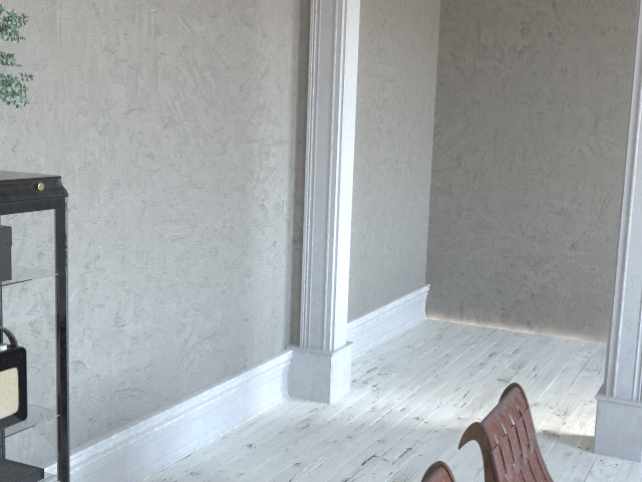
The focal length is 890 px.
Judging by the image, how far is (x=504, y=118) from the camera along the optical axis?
691cm

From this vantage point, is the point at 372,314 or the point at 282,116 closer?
the point at 282,116

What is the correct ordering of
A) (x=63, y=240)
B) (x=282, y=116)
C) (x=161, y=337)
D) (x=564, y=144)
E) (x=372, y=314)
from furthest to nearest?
1. (x=564, y=144)
2. (x=372, y=314)
3. (x=282, y=116)
4. (x=161, y=337)
5. (x=63, y=240)

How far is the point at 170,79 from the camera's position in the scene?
157 inches

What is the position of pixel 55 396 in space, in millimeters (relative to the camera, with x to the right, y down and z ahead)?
(-768, 449, 2604)

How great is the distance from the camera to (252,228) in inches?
187

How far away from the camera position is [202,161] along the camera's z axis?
426cm

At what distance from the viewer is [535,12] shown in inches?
264

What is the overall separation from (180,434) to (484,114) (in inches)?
151

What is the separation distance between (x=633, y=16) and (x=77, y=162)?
453cm

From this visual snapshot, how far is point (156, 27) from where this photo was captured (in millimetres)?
3859

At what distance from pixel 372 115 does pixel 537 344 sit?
2.15 m

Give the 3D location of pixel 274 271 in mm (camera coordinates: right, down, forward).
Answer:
(-261, 172, 5006)

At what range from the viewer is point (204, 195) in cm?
431

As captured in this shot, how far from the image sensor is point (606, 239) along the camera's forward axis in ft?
21.9

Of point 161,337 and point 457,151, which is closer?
point 161,337

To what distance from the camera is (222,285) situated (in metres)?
4.53

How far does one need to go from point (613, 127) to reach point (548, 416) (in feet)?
8.32

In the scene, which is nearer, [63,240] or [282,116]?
[63,240]

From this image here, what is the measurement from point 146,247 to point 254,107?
109 centimetres

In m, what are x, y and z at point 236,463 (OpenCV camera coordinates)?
(-0.40, 1.06, 4.25)

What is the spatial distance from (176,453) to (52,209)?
6.74 feet

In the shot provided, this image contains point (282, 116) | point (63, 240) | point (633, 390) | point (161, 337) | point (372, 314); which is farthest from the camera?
point (372, 314)
